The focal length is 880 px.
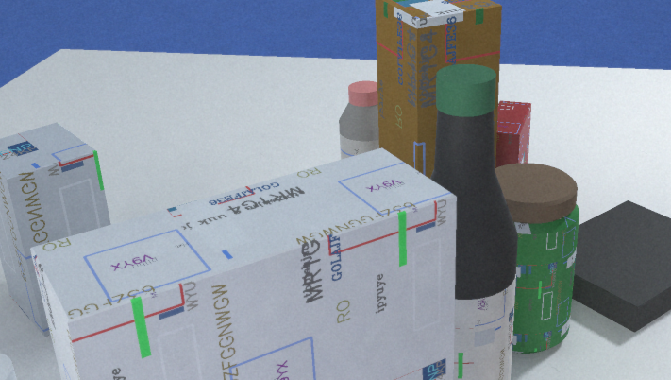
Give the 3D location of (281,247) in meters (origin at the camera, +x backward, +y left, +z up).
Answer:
(-0.330, 0.020, -0.021)

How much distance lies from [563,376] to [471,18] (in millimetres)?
267

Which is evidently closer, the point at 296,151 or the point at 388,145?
the point at 388,145

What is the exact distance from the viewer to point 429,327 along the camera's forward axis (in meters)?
0.383

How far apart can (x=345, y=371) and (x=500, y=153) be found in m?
0.410

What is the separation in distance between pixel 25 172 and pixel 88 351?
0.329 meters

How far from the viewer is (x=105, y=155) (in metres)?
0.935

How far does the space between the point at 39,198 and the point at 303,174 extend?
297 millimetres

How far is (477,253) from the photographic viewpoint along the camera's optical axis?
0.457m

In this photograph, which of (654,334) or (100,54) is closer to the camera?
(654,334)

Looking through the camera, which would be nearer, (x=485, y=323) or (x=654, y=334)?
(x=485, y=323)

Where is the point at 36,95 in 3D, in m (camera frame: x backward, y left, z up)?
(-1.105, 0.373, 0.117)

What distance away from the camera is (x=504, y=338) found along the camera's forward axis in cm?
49.1

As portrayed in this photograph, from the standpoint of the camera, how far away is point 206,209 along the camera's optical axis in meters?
0.359

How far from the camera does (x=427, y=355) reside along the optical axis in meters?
0.389

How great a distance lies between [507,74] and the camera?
1.097m

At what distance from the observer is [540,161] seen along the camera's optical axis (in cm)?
87.3
